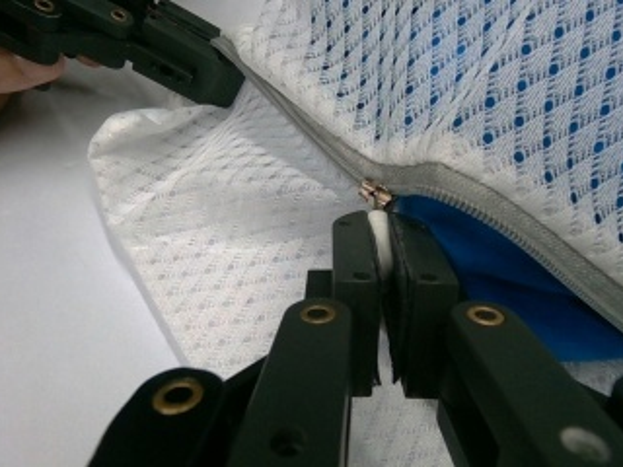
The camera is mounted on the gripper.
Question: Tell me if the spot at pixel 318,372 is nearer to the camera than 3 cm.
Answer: no

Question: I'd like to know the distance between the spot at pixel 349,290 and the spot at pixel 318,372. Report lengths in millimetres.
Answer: 21 mm

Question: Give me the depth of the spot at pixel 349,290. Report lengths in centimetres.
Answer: 7.6 cm

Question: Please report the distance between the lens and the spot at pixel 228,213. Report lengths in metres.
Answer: 0.156 m

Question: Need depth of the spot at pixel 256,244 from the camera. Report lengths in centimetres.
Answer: 14.6 cm

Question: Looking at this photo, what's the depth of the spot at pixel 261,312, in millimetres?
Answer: 128 mm

